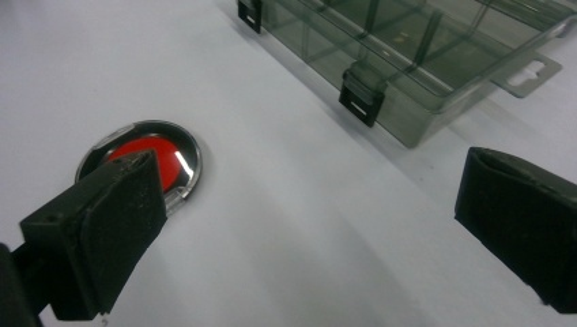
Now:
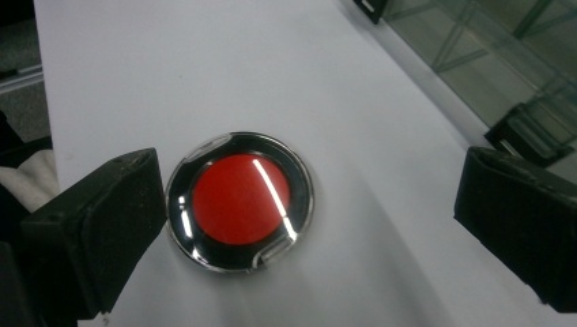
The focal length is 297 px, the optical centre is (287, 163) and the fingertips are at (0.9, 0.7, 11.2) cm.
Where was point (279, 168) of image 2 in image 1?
[175, 144]
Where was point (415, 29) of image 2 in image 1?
[291, 34]
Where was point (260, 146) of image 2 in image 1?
[159, 129]
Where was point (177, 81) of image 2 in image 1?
[91, 92]
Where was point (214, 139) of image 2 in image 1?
[119, 129]
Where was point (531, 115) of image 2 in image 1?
[354, 75]
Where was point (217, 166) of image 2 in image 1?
[123, 149]
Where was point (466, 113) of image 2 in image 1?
[329, 89]
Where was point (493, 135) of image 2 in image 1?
[342, 98]
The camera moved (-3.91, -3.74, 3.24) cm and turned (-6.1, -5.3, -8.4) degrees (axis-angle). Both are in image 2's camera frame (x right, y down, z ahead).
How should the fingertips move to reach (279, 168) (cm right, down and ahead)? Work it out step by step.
In image 1: (175, 144)
Lens distortion: small
Without the rotation = (175, 144) rotated by (6.1, 5.3, 8.4) degrees = (210, 99)
Shift in x = 210 - 279 = -69 px
Pixels from centre = 210 - 287 = -77 px
Depth = (focal length * move right - pixels from centre * move ahead) / shift = (297 * (-3.91) - (-77) * 3.24) / (-69) = (-1161.27 - (-249.48)) / (-69) = -911.79 / (-69) = 13.2 cm
Right of the camera = (x - centre x) * depth / focal length = (279 - 287) * 13.2 / 297 = -0.4 cm
Down from the camera = (y - centre y) * depth / focal length = (168 - 163) * 13.2 / 297 = 0.2 cm
Offset = (right, down, depth) - fingertips = (-0.4, 0.2, 13.2) - (0.9, 0.7, 11.2) = (-1.3, -0.5, 2.0) cm
Between the fingers? no
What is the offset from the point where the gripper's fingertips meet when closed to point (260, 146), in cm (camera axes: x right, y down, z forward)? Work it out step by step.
In image 1: (159, 129)
Lens distortion: small
Without the rotation = (159, 129) rotated by (6.1, 5.3, 8.4) degrees = (197, 82)
Shift in y = 82 - 146 = -64 px
Pixels from centre = 82 - 163 = -81 px
Depth = (focal length * move down - pixels from centre * move ahead) / shift = (297 * (-3.74) - (-81) * 3.24) / (-64) = (-1110.78 - (-262.44)) / (-64) = -848.34 / (-64) = 13.3 cm
Right of the camera = (x - centre x) * depth / focal length = (260 - 287) * 13.3 / 297 = -1.2 cm
Down from the camera = (y - centre y) * depth / focal length = (146 - 163) * 13.3 / 297 = -0.8 cm
Offset = (right, down, depth) - fingertips = (-1.2, -0.8, 13.3) - (0.9, 0.7, 11.2) = (-2.1, -1.5, 2.1) cm
Between the fingers? no
